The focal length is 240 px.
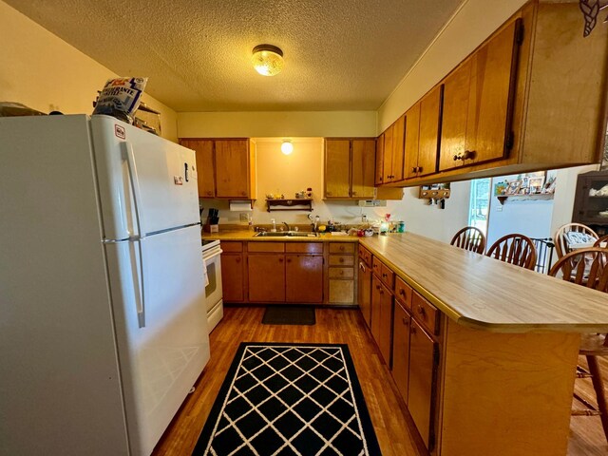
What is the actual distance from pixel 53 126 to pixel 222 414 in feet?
5.92

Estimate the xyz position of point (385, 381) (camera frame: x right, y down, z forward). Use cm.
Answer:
(62, 118, 181)

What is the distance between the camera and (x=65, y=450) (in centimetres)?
116

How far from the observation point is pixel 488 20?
1.24 meters

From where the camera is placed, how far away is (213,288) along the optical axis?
2520 millimetres

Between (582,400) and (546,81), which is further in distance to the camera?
(582,400)

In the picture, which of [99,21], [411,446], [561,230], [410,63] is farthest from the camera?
[561,230]

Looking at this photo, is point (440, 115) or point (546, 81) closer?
point (546, 81)

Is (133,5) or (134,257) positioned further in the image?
(133,5)

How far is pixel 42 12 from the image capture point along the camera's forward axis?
152 centimetres

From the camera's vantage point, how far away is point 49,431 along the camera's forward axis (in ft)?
3.78

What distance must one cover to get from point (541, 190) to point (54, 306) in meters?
6.24

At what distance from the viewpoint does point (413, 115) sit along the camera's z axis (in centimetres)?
209

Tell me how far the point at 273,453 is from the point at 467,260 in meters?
1.83

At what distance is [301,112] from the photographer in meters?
3.22

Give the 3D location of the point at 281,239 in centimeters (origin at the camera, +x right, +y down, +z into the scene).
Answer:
(-28, 15, 292)

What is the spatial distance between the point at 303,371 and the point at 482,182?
5486 mm

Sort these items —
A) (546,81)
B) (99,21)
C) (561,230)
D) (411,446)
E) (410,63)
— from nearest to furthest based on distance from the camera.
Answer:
1. (546,81)
2. (411,446)
3. (99,21)
4. (410,63)
5. (561,230)

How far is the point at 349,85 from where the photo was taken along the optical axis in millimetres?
2506

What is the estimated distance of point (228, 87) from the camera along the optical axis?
8.31ft

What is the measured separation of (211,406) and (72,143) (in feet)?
5.63

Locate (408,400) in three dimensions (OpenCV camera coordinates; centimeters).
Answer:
(63, 103, 141)

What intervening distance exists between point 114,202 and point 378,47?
211cm
